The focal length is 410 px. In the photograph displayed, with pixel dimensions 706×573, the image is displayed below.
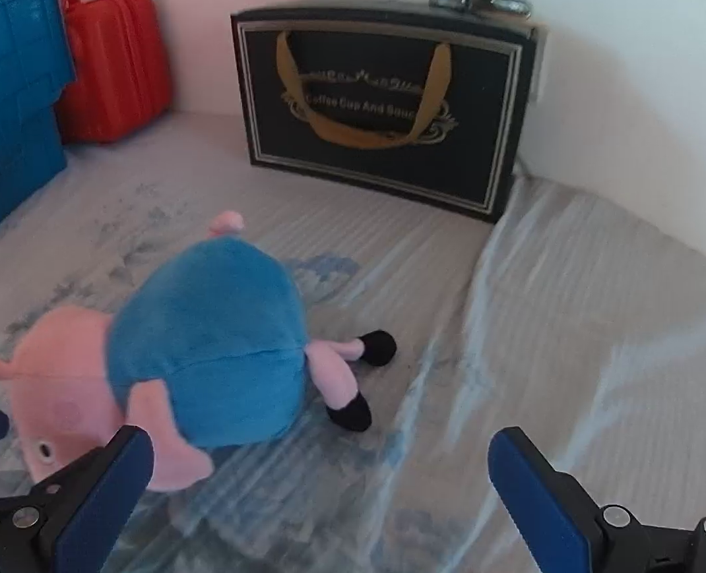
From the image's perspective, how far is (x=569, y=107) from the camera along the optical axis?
37.2cm

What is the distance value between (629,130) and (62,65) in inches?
26.80

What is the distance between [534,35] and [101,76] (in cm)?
50.1

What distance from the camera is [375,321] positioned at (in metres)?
0.273

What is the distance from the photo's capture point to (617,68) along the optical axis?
1.041 feet

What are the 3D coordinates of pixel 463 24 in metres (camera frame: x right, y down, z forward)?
(0.090, -0.206, 0.261)

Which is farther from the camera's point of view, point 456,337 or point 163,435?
point 456,337

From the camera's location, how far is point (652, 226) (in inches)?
14.33

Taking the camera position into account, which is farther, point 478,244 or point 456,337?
point 478,244

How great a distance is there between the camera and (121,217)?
37.1 centimetres

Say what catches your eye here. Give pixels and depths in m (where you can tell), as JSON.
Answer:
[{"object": "small red suitcase", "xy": [112, 59], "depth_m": 0.402}, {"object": "black gift box", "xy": [383, 105], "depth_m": 0.328}, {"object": "plush pig", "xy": [211, 362]}]

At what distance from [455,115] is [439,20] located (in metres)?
0.083

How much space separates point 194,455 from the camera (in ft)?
0.428

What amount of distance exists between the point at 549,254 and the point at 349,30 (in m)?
0.255

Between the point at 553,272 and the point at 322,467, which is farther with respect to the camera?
the point at 553,272

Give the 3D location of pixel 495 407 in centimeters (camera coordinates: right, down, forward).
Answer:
(8.6, 7.1, 22.4)

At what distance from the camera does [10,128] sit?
1.041 feet

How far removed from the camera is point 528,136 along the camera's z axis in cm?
41.4
